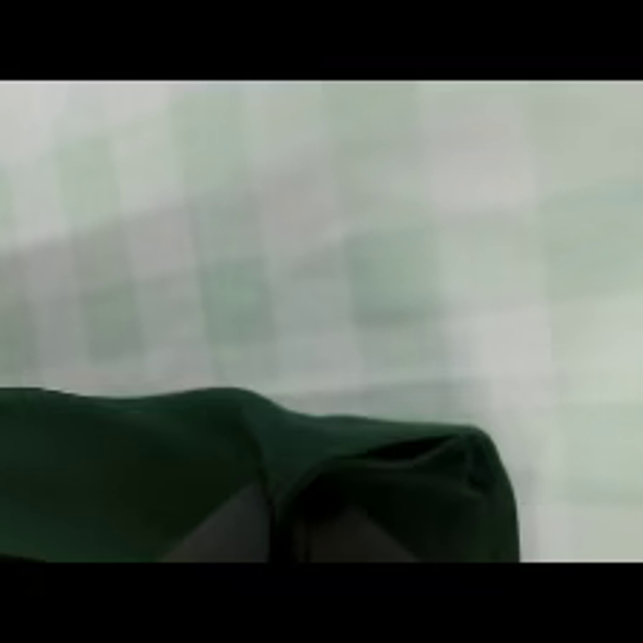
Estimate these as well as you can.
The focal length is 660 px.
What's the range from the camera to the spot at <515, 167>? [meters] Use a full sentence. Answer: The spot at <515, 167> is at a depth of 0.254 m.
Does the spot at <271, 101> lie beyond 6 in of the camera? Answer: yes
